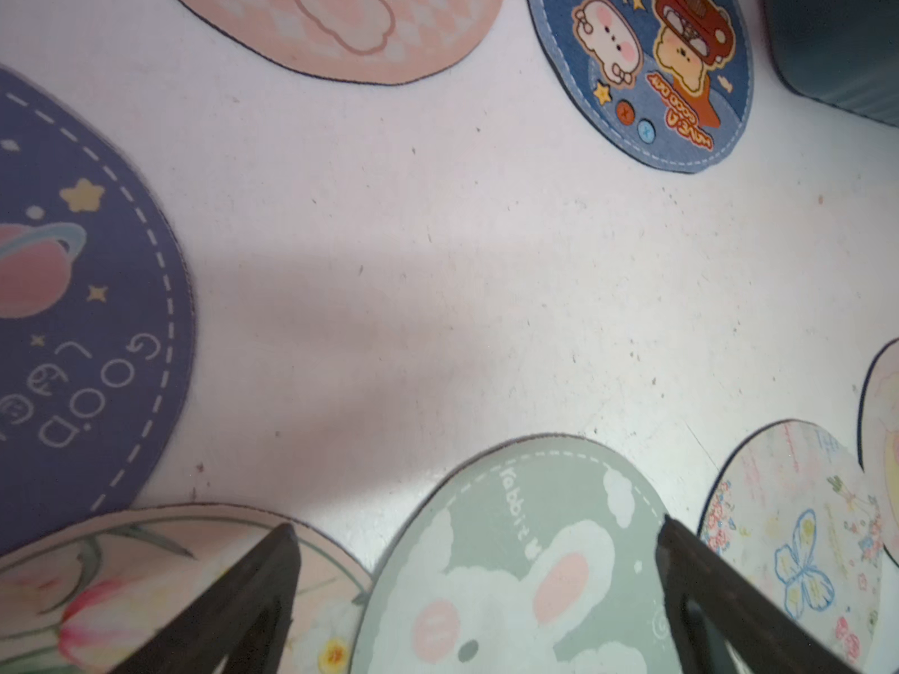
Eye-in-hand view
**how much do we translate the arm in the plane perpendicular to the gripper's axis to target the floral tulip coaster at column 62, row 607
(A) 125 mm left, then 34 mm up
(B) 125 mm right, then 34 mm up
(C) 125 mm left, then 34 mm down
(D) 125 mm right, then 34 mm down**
C

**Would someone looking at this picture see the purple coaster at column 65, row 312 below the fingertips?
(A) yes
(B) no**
B

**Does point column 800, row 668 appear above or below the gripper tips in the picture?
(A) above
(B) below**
B

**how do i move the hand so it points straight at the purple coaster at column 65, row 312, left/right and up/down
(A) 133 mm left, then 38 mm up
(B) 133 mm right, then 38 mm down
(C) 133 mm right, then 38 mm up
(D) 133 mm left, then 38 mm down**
A

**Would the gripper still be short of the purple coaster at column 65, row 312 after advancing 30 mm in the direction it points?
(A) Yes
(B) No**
A

